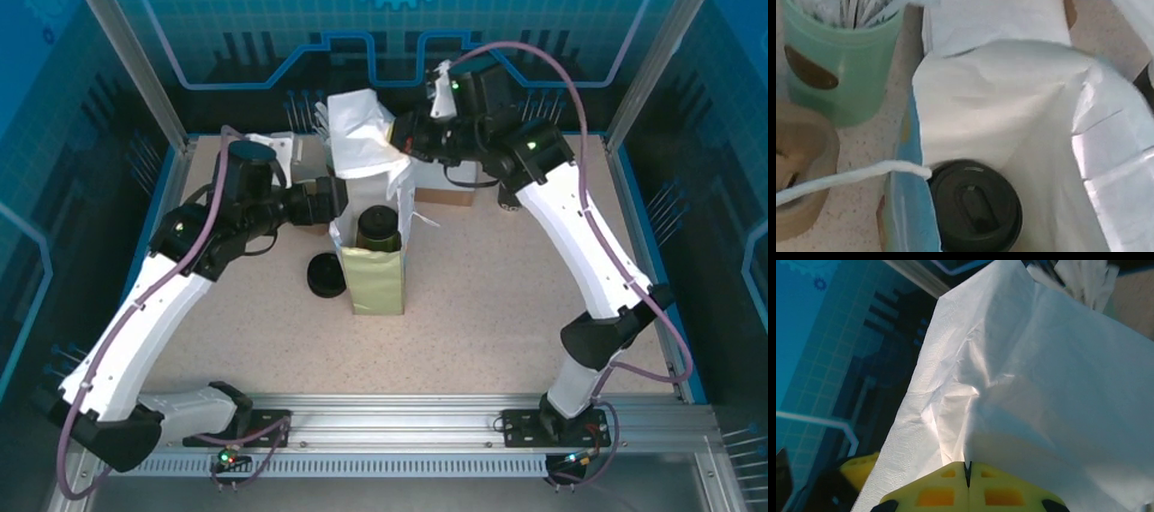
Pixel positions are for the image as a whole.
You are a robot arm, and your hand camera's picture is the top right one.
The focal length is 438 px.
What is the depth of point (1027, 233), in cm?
37.8
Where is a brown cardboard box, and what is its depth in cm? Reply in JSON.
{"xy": [997, 4], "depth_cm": 57.5}
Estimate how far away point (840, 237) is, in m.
0.424
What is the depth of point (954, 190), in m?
0.343
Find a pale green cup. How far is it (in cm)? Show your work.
Pixel: (840, 66)
Opposite edges: (783, 51), (888, 71)
Size in pixels = sqrt((888 - 783)**2 + (71 - 51)**2) = 107 px
Real size ~ 9.6 cm
Distance = focal length * real size / size in pixels = 438 * 9.6 / 107 = 39.3 cm
